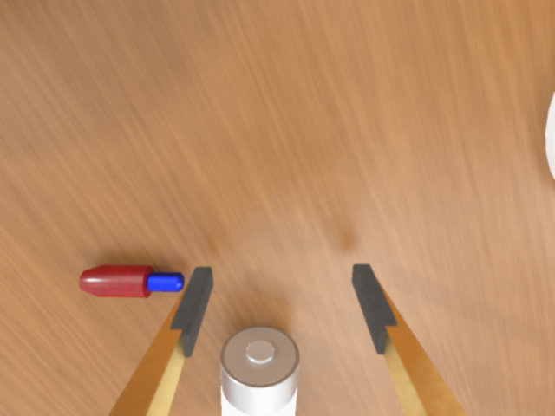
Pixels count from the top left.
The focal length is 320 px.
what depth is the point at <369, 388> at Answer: 16.5 centimeters
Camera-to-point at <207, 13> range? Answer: 10.3 centimeters
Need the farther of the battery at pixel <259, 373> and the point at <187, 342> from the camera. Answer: the battery at pixel <259, 373>
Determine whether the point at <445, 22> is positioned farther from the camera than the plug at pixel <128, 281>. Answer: no
